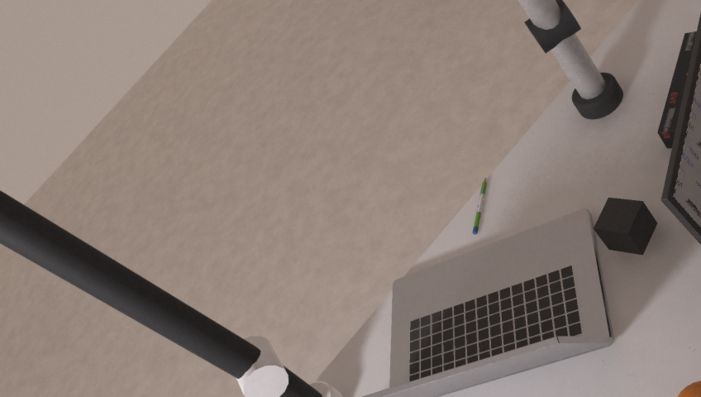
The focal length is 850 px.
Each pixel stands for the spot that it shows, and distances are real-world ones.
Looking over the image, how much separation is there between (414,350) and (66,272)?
51.5 cm

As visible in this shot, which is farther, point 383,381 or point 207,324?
point 383,381

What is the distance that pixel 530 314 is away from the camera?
1.168 m

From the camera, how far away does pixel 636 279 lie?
1.114m

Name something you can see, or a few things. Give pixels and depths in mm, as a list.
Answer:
- laptop [499,310]: 1206 mm
- block [626,226]: 1111 mm
- pencil [479,208]: 1363 mm

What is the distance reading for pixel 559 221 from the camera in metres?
1.239

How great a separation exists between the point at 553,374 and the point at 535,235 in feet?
0.745

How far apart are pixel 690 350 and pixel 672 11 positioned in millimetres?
619

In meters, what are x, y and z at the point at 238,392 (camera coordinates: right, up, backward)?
(-0.379, -0.657, -2.887)

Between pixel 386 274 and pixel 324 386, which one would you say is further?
pixel 386 274

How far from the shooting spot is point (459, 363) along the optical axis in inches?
46.90

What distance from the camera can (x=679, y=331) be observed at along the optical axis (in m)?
1.034

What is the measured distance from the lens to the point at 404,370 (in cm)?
124.6

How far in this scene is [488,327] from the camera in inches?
47.23

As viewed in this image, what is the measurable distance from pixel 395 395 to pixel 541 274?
0.307 m

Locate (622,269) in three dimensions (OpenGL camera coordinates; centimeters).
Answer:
(36.3, -9.4, -113.8)

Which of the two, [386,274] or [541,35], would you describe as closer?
[541,35]

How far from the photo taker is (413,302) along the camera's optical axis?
1318mm
